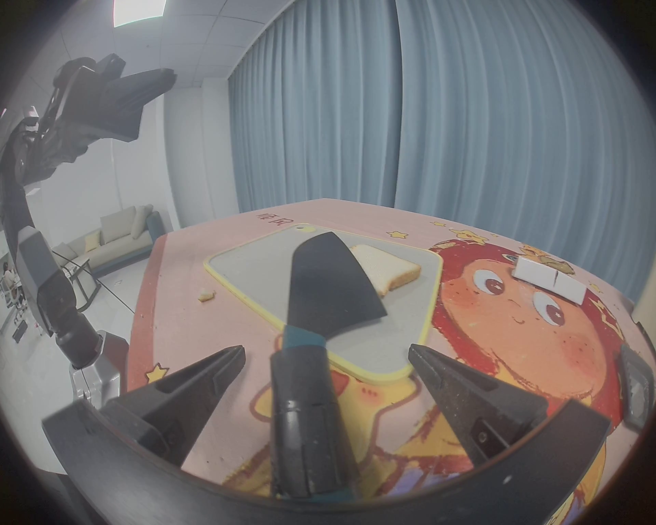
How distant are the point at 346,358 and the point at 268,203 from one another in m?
2.195

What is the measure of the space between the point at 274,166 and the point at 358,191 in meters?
1.100

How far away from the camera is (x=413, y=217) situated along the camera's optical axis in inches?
16.26

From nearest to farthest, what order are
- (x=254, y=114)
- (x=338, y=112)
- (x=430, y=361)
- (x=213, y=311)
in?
1. (x=430, y=361)
2. (x=213, y=311)
3. (x=338, y=112)
4. (x=254, y=114)

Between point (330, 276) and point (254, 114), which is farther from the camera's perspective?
point (254, 114)

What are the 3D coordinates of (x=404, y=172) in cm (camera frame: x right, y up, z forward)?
(40.3, 47.5, 83.3)

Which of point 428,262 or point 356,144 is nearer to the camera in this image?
point 428,262

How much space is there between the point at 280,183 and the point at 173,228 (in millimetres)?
2145

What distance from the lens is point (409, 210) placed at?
35.81 inches

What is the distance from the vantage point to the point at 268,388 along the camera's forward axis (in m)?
0.082

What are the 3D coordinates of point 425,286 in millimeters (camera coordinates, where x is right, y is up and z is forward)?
(94, -24, 157)

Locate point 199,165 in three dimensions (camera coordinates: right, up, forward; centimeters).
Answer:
(-211.2, 158.3, 228.3)

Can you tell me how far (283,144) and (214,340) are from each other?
1.842 meters

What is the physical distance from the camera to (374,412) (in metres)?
0.071

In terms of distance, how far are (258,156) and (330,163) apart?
47.44 inches

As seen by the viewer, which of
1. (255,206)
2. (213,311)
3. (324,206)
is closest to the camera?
(213,311)

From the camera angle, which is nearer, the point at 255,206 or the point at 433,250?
the point at 433,250

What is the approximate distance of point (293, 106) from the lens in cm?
122.0

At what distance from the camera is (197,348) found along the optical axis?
100mm

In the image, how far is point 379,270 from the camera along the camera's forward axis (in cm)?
16.3

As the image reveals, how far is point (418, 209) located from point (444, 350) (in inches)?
37.81

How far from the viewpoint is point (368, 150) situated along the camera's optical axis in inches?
38.01

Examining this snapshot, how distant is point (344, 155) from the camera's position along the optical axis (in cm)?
111.2
